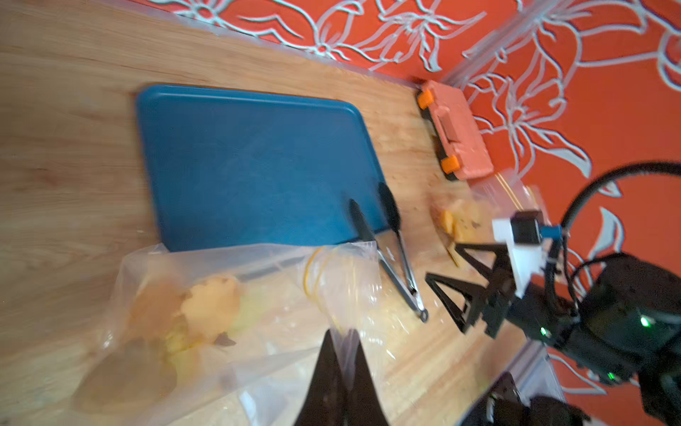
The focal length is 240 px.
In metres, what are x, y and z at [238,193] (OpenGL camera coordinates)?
(-0.141, 0.015, -0.315)

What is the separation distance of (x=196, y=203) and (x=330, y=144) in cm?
22.7

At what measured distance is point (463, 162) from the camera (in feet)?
1.836

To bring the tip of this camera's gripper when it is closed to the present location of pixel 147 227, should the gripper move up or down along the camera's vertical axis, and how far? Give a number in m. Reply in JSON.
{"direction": "up", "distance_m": 0.029}

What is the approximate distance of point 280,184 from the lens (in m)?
0.348

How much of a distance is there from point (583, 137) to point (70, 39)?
919 mm

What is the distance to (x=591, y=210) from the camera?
0.579 metres

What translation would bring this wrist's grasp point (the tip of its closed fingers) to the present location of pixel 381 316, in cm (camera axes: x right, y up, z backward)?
(5.7, -11.1, -27.9)

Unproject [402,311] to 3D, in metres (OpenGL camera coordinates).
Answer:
(0.096, -0.164, -0.398)

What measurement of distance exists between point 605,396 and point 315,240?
0.781m

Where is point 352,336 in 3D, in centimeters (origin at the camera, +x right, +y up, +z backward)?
(0.3, -4.6, -8.9)

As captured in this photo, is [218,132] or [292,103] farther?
[292,103]

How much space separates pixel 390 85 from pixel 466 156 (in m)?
0.248

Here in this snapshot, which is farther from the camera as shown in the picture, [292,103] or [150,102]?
[292,103]

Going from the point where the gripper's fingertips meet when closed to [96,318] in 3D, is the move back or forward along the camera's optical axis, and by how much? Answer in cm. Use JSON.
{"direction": "forward", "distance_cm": 12.3}

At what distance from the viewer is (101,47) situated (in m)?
0.285

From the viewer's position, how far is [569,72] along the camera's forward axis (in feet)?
1.801

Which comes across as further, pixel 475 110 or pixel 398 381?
pixel 475 110

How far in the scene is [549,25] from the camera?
55.2 centimetres

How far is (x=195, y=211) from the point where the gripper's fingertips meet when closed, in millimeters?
263

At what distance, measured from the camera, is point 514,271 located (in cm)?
26.0

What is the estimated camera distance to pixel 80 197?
237mm

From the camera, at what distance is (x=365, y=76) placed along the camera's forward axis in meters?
0.548

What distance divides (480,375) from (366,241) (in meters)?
0.341

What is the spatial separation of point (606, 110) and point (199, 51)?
0.806m

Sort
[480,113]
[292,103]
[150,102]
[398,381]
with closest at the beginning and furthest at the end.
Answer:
[150,102]
[398,381]
[292,103]
[480,113]

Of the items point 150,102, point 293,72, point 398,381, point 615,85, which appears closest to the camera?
point 150,102
